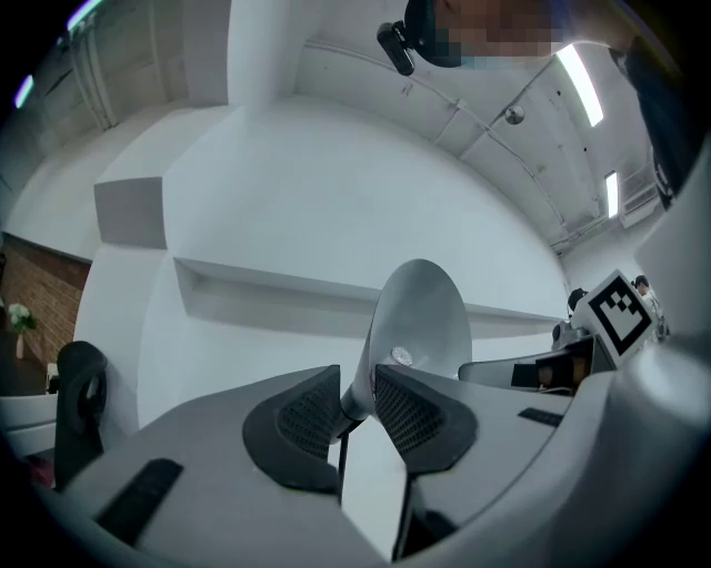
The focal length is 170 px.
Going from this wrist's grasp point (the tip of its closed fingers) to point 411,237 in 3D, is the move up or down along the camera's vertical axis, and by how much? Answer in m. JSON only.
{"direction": "up", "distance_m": 0.236}

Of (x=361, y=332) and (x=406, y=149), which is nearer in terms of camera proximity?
(x=361, y=332)

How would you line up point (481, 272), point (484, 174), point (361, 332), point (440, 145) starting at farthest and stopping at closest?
point (484, 174)
point (440, 145)
point (481, 272)
point (361, 332)

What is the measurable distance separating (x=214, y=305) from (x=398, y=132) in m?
1.677

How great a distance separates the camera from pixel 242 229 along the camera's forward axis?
444mm

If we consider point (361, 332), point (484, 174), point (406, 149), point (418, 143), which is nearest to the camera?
point (361, 332)

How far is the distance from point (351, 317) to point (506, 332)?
3.878ft

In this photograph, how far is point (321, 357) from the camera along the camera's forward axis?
0.543m

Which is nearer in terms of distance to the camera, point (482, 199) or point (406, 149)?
point (406, 149)

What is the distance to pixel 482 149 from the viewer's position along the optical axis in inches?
46.97

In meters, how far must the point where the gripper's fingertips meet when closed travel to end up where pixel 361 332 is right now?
0.534

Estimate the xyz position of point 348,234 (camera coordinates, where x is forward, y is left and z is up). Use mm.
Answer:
(562, 30, 163)

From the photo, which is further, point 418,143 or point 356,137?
point 418,143

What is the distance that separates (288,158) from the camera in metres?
0.601

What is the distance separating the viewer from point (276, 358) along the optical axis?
0.495m

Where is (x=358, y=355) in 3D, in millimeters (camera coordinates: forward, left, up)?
(588, -4, -273)

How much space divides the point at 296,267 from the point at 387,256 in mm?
310

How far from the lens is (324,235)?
530mm

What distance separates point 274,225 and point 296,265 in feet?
0.511

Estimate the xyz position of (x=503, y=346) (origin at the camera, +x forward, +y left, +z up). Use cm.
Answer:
(90.8, -102.6, -45.5)

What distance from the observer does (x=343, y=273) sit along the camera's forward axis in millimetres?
508

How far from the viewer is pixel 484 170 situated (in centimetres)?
141.3

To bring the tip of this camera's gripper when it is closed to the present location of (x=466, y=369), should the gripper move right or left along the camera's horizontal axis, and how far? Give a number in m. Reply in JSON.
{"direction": "right", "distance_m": 0.095}

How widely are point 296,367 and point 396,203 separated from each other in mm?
776

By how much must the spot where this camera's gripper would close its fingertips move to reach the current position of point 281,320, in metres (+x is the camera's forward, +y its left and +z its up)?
(0.435, 0.270, -0.079)

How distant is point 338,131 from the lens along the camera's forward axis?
0.806 m

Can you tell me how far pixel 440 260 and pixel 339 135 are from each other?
894 mm
